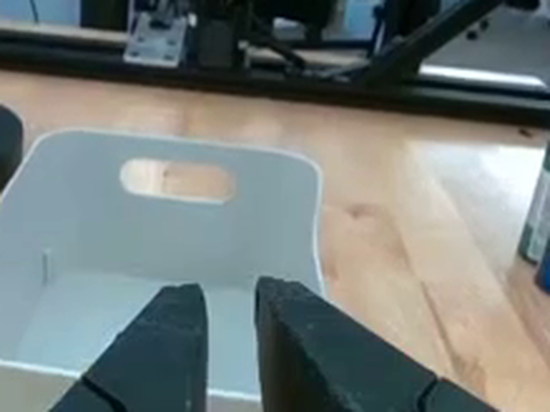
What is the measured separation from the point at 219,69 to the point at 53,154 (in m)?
0.377

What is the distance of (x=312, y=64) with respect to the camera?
786 millimetres

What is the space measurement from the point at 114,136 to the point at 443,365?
19.4cm

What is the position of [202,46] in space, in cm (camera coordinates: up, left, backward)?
(14.7, 6.9, -74.5)

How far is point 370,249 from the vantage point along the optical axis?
50.7 cm

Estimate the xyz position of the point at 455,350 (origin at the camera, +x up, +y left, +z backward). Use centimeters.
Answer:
(-7.1, -8.7, -42.6)

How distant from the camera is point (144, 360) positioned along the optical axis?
0.262ft

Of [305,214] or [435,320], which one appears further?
[435,320]

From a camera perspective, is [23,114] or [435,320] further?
[23,114]

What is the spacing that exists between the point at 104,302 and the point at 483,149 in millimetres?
401

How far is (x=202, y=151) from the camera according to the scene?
0.401 metres

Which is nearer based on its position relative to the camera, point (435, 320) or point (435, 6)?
point (435, 320)

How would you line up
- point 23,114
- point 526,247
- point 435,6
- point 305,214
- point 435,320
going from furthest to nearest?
1. point 435,6
2. point 23,114
3. point 526,247
4. point 435,320
5. point 305,214

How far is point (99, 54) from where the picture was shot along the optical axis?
29.53 inches

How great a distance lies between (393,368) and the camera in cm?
8.1

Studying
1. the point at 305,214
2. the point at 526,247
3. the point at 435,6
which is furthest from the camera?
the point at 435,6

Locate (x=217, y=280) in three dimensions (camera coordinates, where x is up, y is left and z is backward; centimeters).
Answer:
(-3.9, 3.2, -43.1)

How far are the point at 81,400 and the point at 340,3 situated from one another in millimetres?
972

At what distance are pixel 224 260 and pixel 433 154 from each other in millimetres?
297

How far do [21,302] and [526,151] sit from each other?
1.571ft

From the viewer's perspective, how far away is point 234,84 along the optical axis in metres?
0.743

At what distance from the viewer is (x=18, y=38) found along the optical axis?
0.772m

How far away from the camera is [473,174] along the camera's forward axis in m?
0.645
